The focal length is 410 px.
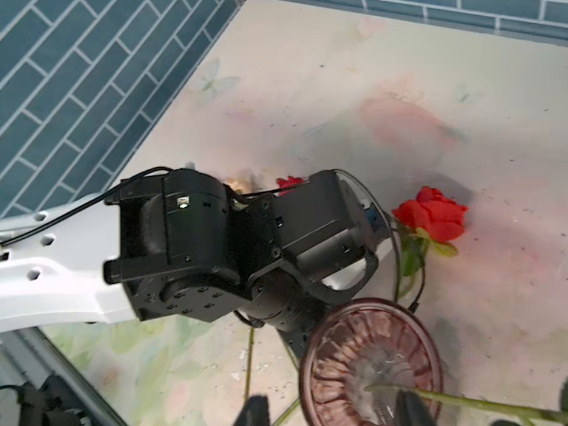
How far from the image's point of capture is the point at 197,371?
0.57 m

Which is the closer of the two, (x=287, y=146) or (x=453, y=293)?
(x=453, y=293)

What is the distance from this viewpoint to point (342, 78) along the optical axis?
677 millimetres

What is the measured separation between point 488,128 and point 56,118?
701mm

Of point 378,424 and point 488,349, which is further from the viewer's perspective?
point 488,349

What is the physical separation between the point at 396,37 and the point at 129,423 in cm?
67.1

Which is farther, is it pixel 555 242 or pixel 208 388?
pixel 208 388

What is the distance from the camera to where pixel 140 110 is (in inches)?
33.50

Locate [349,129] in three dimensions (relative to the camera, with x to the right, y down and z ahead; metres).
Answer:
(0.106, -0.124, 0.630)

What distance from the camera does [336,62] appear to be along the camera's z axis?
2.293 ft

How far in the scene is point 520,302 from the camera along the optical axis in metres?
0.44

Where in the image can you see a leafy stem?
(521, 411)

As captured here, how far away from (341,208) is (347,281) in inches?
2.59

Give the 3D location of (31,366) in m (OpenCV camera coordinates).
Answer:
(-0.377, 0.214, 0.686)

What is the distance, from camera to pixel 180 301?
234 mm

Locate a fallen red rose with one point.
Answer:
(430, 215)

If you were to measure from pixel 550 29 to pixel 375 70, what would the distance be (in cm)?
26.5

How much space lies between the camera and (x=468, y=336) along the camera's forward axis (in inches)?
17.75

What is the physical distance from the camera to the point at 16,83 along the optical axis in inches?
26.52
